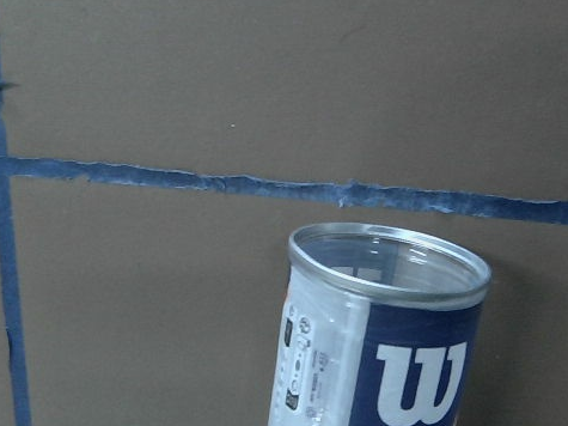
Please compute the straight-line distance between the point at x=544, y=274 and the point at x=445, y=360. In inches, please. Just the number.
3.0
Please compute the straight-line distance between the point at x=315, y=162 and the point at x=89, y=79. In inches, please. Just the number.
4.3
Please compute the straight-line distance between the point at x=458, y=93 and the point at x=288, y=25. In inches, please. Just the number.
3.0
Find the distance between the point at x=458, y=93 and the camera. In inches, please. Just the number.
8.9
